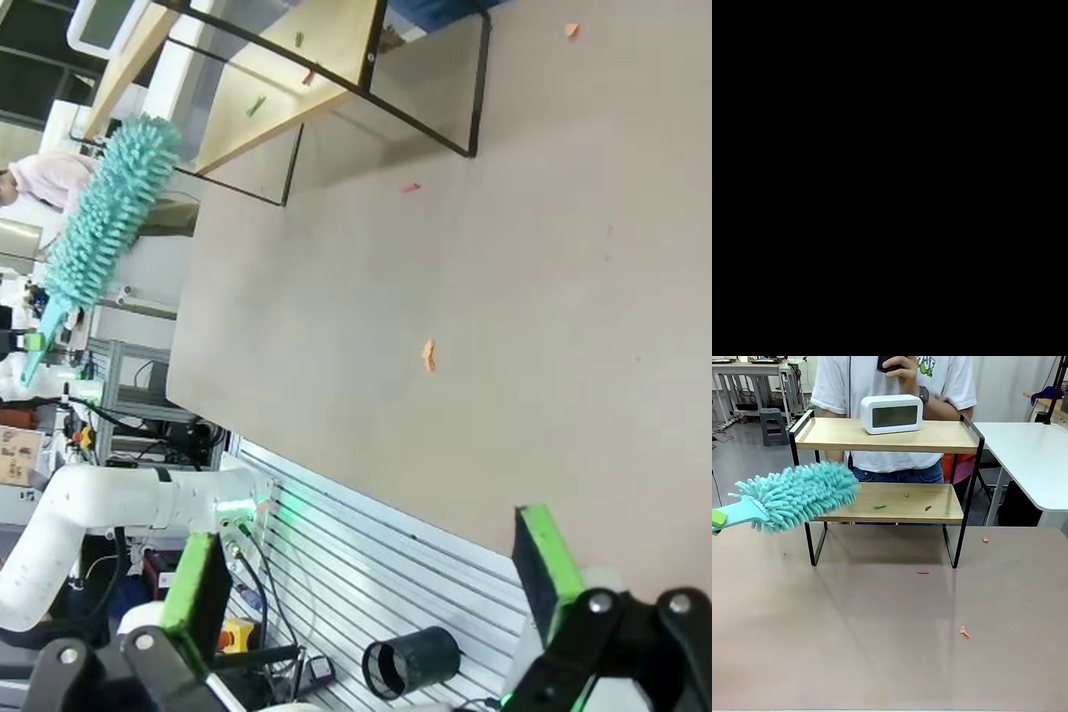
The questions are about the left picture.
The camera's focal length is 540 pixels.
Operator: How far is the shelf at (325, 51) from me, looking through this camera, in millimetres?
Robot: 482 mm or so.
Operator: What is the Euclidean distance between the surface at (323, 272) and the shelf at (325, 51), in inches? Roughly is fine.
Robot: Close to 12 in.
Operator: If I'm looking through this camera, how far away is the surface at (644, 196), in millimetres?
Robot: I'd say 375 mm.
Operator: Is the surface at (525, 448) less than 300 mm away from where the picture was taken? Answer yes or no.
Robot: no
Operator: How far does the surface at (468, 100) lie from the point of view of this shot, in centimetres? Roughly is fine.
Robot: Maybe 55 cm.
